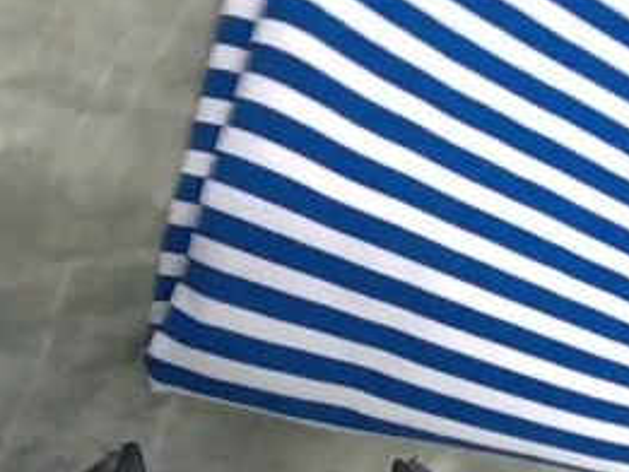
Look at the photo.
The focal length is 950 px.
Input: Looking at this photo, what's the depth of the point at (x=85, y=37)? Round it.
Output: Approx. 17 cm.
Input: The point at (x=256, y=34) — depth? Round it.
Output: Approx. 17 cm.
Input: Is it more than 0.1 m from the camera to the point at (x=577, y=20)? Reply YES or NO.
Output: YES.
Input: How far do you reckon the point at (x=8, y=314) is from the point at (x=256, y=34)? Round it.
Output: Approx. 7 cm.
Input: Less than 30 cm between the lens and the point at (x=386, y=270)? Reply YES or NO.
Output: YES.
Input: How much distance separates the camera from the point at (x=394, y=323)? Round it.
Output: Approx. 19 cm.
